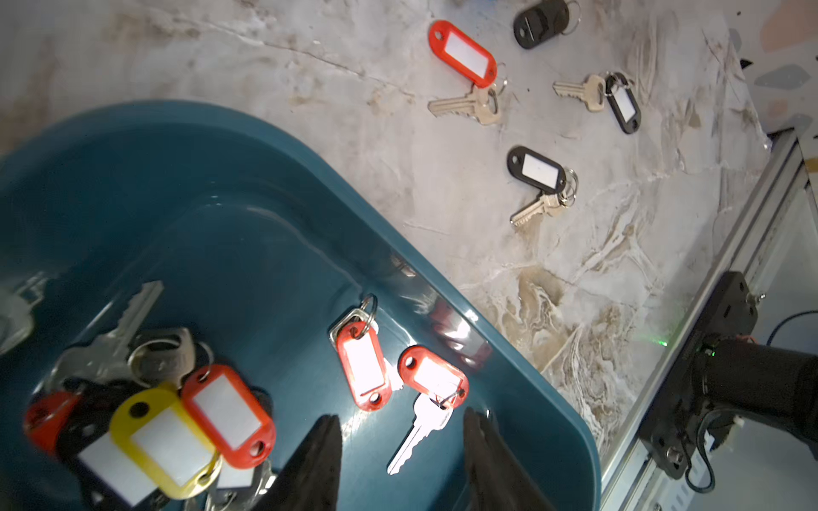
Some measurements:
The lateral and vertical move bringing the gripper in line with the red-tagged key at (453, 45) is 2.9cm to the right and 12.1cm up.
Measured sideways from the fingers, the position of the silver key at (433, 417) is 1.7cm to the right.
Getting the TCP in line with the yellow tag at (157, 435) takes 10.0cm to the left and 2.2cm down.
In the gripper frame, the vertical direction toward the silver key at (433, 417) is down.
